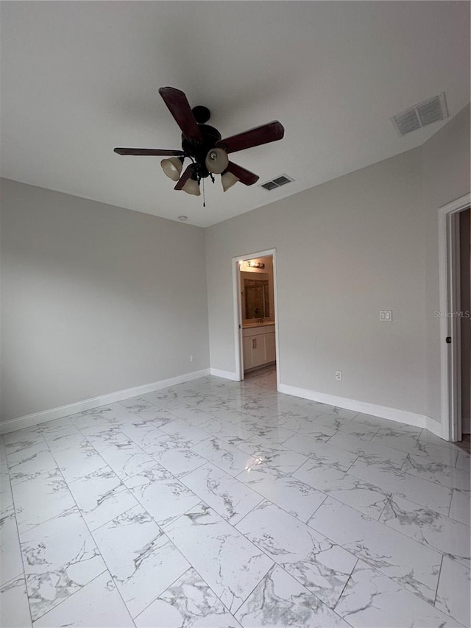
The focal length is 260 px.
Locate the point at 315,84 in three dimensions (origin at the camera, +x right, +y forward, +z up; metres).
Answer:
(0.55, 1.78, 1.59)

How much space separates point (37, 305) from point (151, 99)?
2.62m

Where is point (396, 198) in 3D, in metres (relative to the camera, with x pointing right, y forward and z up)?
(1.71, 2.73, 1.23)

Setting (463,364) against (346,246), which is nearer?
(463,364)

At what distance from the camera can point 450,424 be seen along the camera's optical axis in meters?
2.39

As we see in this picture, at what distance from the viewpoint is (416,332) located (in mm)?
2680

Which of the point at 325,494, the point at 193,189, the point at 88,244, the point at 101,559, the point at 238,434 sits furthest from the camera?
the point at 88,244

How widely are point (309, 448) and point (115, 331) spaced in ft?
9.83

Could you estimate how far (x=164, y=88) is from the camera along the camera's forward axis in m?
1.36

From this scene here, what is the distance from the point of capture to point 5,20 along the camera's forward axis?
1320 mm

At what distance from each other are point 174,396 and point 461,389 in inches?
136

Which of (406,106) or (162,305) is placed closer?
(406,106)

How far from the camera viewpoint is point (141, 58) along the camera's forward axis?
155 centimetres

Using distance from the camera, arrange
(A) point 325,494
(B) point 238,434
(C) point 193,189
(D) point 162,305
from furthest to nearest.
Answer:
1. (D) point 162,305
2. (B) point 238,434
3. (C) point 193,189
4. (A) point 325,494

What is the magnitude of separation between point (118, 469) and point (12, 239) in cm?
276

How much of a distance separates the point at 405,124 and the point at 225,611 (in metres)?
3.46

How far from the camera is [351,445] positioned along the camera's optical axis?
94.0 inches

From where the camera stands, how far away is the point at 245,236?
4.26 m

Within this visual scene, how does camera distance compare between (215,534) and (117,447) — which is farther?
(117,447)

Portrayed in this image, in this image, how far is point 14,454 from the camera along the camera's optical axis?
246 centimetres

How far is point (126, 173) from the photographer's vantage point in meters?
2.85

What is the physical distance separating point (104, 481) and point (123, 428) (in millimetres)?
945

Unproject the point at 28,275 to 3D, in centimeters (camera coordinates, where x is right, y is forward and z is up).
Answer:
(-245, 303, 45)
